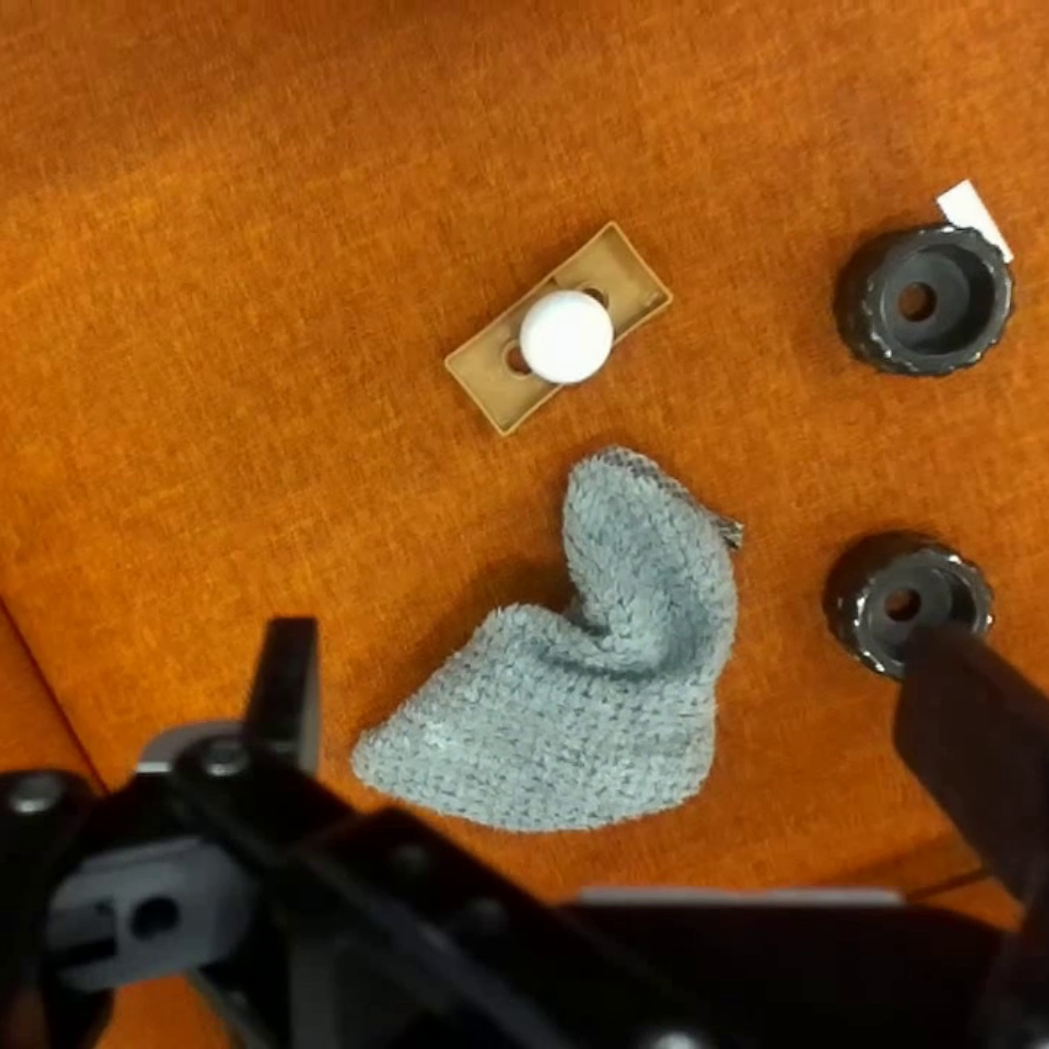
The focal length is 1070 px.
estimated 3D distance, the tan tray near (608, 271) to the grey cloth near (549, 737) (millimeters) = 195
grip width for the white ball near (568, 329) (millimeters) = 37
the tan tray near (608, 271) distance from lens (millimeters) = 449
